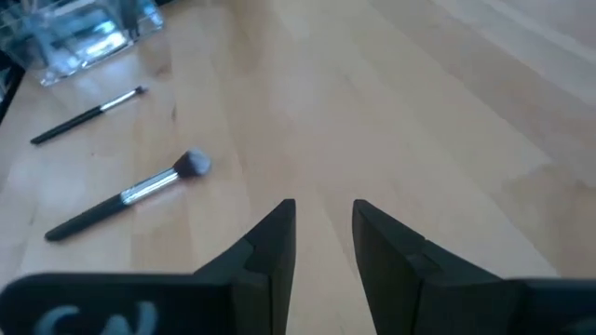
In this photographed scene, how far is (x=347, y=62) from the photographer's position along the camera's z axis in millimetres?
286

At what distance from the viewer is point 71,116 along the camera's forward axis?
1.152ft

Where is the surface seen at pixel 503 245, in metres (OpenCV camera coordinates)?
(0.111, 0.042, 0.159)

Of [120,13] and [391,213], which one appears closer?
[391,213]

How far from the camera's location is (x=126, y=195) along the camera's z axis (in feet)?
0.78

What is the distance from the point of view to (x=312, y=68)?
0.964ft

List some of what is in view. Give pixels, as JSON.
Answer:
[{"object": "clear container", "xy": [80, 33]}]

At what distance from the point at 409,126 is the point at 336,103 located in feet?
0.21

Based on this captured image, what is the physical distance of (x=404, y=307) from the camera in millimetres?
66

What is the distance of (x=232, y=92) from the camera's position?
0.30 meters

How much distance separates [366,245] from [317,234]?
0.341 ft

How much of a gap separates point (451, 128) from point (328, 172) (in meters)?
0.09

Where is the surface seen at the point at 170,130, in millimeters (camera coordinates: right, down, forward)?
(-121, -34, 291)

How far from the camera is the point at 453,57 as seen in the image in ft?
0.84

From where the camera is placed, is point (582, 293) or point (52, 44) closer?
point (582, 293)

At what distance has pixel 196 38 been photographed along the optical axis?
0.39 meters

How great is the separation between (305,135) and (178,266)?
0.13 meters

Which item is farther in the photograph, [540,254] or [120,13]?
[120,13]
